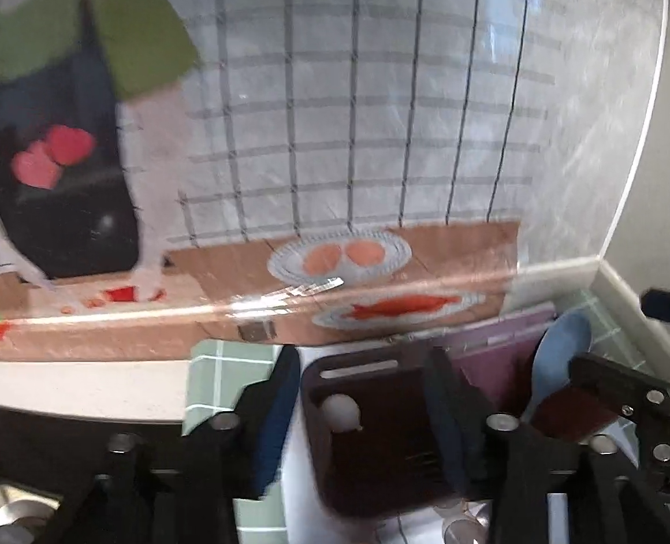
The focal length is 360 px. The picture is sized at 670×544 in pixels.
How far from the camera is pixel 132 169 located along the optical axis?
0.705ft

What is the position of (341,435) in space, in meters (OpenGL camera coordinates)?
(0.002, -0.088, -0.178)

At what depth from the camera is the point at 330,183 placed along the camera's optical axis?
247mm

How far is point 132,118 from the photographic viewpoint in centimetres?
19.3

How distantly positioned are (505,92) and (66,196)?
0.34 m

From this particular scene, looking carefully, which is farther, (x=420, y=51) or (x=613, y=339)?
(x=613, y=339)

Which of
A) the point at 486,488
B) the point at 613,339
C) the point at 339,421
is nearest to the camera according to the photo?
the point at 486,488

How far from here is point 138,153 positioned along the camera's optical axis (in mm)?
209

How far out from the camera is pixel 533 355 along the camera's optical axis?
209 millimetres

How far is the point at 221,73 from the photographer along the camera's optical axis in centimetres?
18.7

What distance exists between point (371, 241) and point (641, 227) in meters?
0.30

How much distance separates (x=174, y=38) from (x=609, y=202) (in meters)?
0.42

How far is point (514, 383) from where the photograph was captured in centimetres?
21.3

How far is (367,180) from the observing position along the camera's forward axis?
0.818 feet

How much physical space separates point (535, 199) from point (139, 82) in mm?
328

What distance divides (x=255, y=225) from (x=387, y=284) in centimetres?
12.7

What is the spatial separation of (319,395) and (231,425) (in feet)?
0.35

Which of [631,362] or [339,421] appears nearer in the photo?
[339,421]

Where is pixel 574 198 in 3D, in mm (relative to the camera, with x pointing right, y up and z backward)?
(234, 70, -285)

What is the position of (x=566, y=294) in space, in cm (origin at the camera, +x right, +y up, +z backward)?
(26.3, -2.8, -34.3)

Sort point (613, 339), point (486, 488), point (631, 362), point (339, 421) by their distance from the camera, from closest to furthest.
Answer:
point (486, 488) → point (339, 421) → point (631, 362) → point (613, 339)

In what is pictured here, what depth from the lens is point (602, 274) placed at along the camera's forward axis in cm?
33.0
